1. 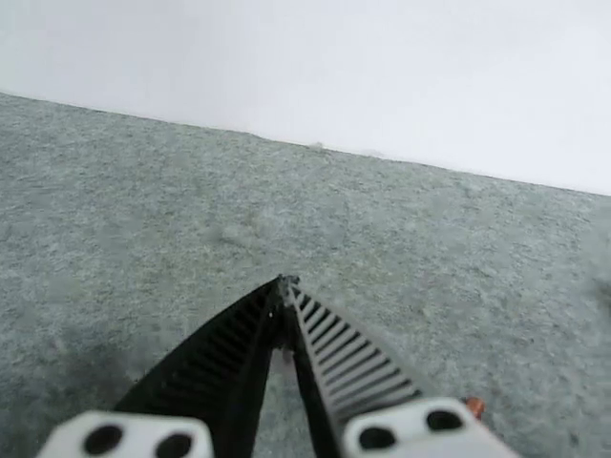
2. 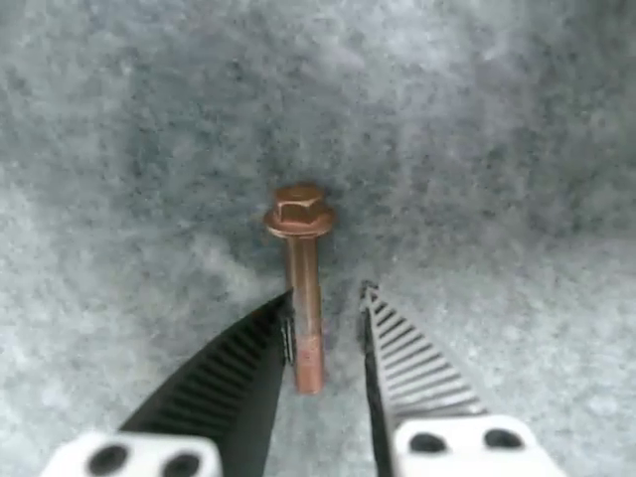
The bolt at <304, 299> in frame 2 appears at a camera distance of five inches.
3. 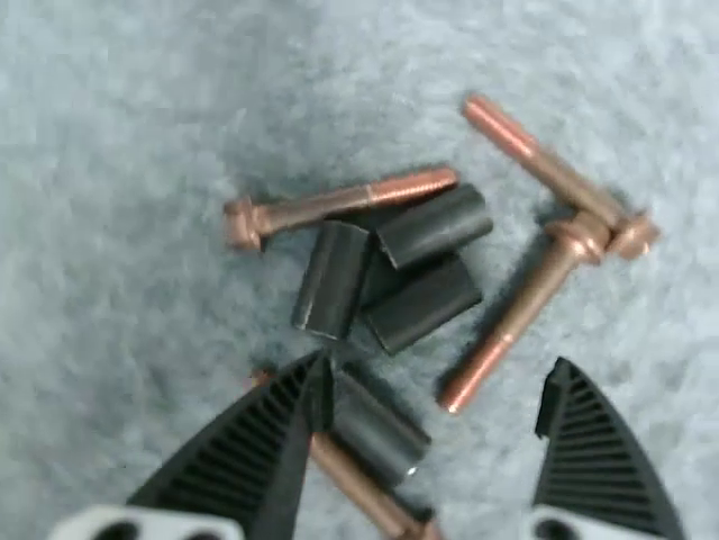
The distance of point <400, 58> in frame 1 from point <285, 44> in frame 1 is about four inches.
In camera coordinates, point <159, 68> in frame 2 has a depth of five inches.
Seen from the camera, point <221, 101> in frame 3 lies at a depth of seven inches.
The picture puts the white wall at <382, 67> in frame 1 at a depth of sixteen inches.
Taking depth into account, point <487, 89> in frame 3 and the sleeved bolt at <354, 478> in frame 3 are five inches apart.
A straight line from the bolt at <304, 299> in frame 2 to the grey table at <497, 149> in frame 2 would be three inches long.
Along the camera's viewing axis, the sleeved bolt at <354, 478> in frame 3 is six inches out.
